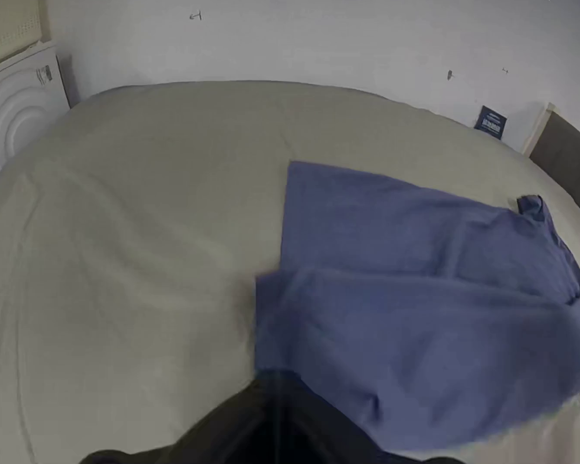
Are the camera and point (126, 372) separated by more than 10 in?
no
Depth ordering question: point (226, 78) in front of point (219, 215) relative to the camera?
no
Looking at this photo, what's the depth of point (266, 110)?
20.2 in
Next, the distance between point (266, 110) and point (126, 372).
21.1 in
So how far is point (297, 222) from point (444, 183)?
11.7 in
